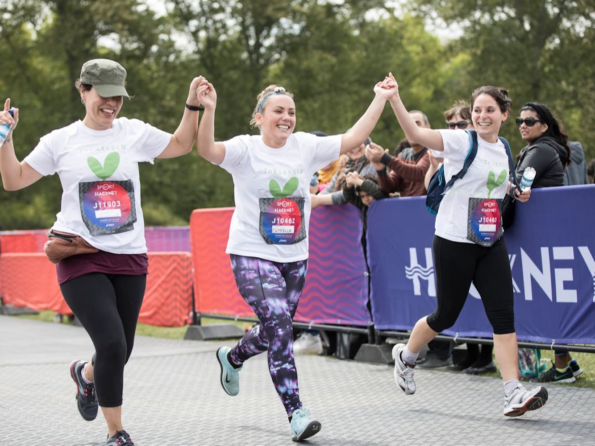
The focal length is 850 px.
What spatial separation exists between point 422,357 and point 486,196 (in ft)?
9.16

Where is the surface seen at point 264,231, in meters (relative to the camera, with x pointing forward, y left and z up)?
(5.23, 0.20, -0.05)

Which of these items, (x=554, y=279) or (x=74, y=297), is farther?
(x=554, y=279)

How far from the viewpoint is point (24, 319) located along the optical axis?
550 inches

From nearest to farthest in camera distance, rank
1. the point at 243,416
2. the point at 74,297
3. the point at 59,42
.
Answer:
the point at 74,297 < the point at 243,416 < the point at 59,42

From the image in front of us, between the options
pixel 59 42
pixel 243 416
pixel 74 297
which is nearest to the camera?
pixel 74 297

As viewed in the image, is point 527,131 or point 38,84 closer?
point 527,131

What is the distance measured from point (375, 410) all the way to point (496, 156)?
6.30 ft

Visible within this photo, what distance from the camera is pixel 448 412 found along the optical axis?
5.71m

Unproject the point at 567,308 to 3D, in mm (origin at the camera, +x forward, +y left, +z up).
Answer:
(6397, -2036, -647)

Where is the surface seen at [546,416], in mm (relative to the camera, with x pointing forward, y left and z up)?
(5458, -1600, -1246)

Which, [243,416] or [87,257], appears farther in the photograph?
[243,416]

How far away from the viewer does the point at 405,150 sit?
8378 millimetres

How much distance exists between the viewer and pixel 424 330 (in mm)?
5741

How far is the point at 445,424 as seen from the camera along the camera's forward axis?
534 cm

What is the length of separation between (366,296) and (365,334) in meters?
0.50

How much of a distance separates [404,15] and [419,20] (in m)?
10.6

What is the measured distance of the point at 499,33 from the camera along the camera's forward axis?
29.9 metres

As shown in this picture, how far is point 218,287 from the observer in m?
10.1

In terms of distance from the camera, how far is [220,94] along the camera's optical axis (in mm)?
35085

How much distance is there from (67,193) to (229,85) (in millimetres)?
31038

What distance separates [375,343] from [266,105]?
3520 mm

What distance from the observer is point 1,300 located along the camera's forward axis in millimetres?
15266
